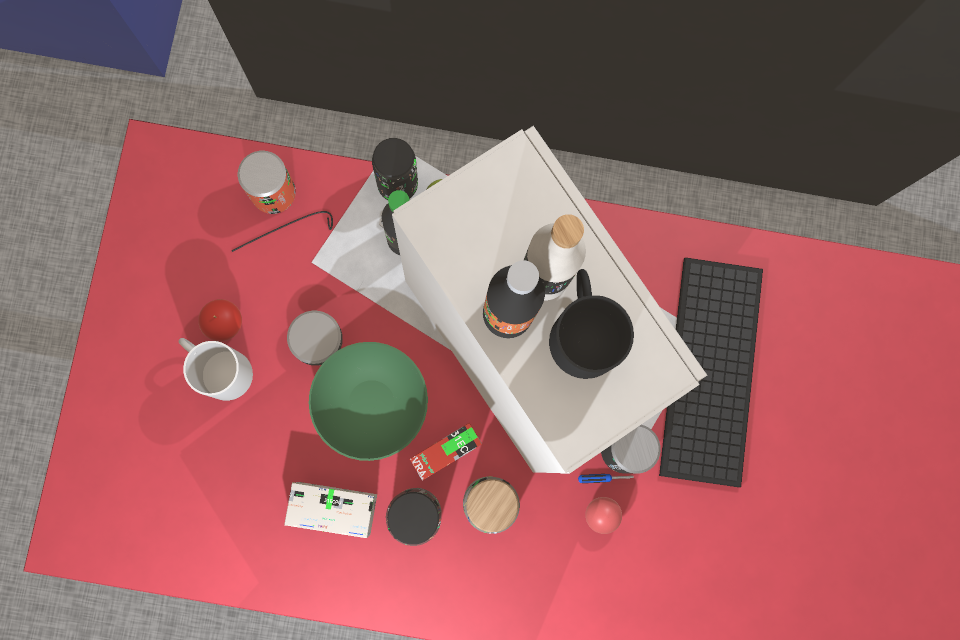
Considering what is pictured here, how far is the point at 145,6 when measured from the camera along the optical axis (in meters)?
2.283

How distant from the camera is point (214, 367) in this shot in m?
1.585

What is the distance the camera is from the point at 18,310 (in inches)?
94.28

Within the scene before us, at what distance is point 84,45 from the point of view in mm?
2366

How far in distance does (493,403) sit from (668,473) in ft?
1.041

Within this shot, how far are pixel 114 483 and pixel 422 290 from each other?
0.586 meters

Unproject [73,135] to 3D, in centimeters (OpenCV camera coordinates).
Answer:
(-100.7, -45.7, 246.4)

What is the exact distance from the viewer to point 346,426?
157.3cm

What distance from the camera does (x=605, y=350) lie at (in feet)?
3.843

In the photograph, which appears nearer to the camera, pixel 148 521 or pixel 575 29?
pixel 148 521

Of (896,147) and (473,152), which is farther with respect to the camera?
(473,152)

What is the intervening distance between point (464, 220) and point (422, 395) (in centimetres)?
43.1

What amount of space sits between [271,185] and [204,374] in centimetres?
32.2

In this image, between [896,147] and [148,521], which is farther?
[896,147]

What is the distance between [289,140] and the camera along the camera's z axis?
2482 mm

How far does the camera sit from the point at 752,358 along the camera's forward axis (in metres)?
1.608

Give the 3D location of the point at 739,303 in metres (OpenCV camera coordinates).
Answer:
(0.423, -0.027, 1.621)
